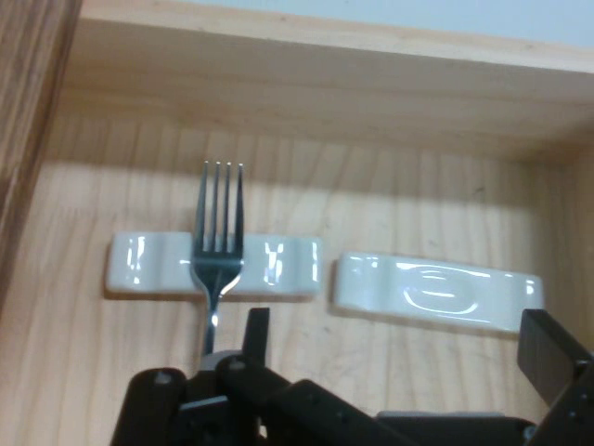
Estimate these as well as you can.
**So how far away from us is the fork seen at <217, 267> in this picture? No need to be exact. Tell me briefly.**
The fork seen at <217, 267> appears at a camera distance of 291mm.

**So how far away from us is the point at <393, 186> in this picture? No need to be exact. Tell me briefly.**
The point at <393, 186> appears at a camera distance of 327mm.

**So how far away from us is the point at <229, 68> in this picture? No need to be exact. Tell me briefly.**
The point at <229, 68> appears at a camera distance of 274mm.

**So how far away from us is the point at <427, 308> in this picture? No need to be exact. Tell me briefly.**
The point at <427, 308> appears at a camera distance of 295mm.

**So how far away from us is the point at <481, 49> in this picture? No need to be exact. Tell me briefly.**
The point at <481, 49> appears at a camera distance of 260mm.

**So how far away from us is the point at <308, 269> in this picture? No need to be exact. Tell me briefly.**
The point at <308, 269> appears at a camera distance of 297mm.

